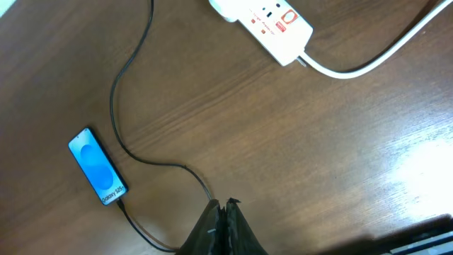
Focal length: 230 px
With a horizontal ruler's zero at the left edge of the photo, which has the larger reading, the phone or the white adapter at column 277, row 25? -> The white adapter.
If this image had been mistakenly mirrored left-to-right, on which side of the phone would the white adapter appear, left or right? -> Left.
